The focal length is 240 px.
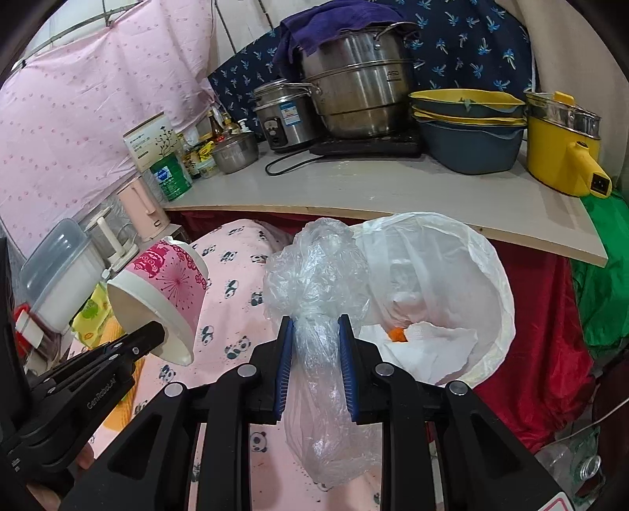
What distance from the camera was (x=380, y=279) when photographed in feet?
1.22

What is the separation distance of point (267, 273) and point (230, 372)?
0.230ft

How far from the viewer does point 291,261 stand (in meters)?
0.13

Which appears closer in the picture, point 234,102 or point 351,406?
point 351,406

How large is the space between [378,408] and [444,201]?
13.10 inches

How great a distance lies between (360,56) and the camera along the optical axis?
0.35 m

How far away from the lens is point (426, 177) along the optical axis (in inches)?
15.08

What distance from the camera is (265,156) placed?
838 millimetres

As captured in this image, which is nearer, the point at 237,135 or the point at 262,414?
the point at 262,414

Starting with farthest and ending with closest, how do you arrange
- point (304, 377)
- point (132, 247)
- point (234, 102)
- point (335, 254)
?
point (234, 102) > point (132, 247) > point (335, 254) > point (304, 377)

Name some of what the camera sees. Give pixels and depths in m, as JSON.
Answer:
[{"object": "crumpled plastic bag", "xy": [318, 283], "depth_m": 0.125}, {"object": "lined bin", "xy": [464, 275], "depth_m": 0.278}]

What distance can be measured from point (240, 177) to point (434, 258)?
2.084 ft

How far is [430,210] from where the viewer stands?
308 millimetres

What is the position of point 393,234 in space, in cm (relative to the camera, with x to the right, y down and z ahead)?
(10.6, -4.1, 32.3)

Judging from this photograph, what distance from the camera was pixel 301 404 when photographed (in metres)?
0.11

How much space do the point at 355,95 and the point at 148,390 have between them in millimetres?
648

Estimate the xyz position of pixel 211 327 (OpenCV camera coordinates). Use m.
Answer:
(-0.143, 0.086, 0.304)

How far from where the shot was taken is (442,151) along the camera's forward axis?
1.213 ft
